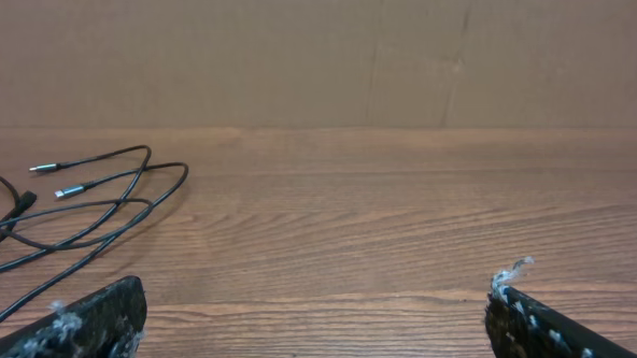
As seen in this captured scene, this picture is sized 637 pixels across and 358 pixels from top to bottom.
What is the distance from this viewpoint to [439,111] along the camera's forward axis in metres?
0.631

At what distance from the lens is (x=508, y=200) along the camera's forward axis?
443mm

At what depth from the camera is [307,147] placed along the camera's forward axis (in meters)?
0.554

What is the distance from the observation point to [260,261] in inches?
13.27

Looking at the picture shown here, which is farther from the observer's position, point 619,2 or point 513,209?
point 619,2

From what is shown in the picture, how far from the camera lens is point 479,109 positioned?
0.636 meters

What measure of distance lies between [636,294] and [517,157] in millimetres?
273

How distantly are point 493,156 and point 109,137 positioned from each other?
2.014ft

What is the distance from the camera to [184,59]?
54.6 centimetres

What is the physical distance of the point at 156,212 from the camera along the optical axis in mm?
398

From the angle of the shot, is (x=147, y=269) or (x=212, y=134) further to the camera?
(x=212, y=134)

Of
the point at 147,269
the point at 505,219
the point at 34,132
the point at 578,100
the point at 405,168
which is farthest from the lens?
the point at 578,100

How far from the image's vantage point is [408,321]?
0.284 m

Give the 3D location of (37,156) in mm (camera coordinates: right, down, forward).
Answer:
(-403, -32, 499)

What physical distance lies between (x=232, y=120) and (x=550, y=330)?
58.5cm

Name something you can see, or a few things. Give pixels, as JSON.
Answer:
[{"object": "cables", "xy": [96, 200]}]

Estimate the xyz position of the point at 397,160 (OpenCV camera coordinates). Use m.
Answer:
(0.119, -0.028, 0.525)

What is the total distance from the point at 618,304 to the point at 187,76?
23.89 inches
